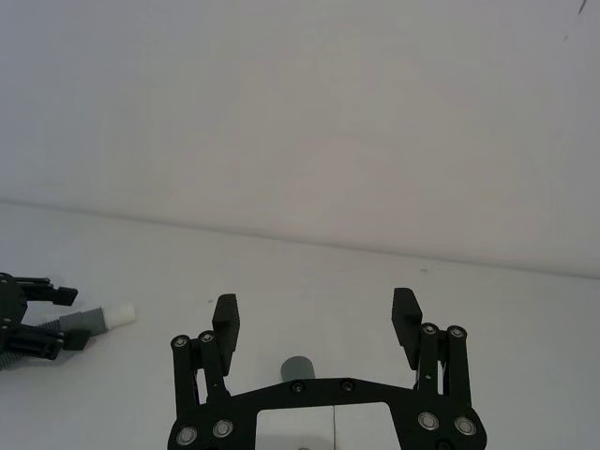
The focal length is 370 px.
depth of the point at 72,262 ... 48.2cm
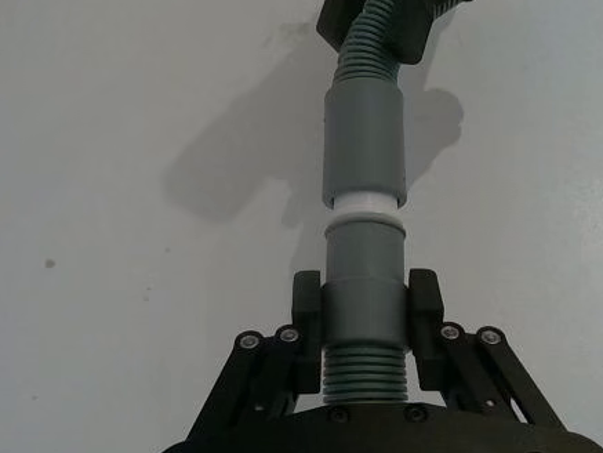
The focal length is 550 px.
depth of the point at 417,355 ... 14.9cm
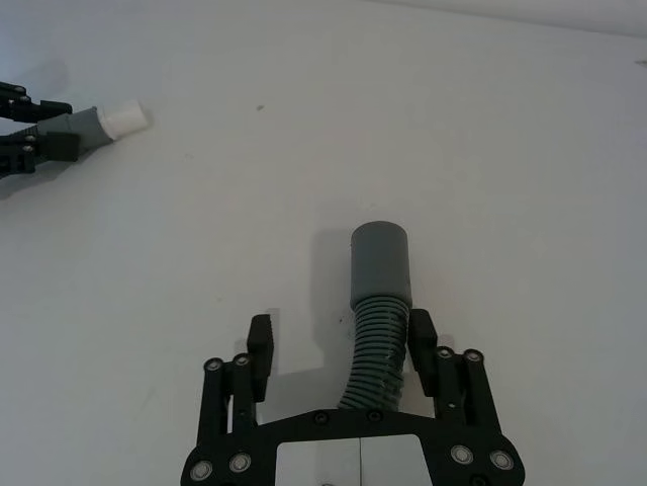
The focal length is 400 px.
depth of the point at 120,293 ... 20.6cm
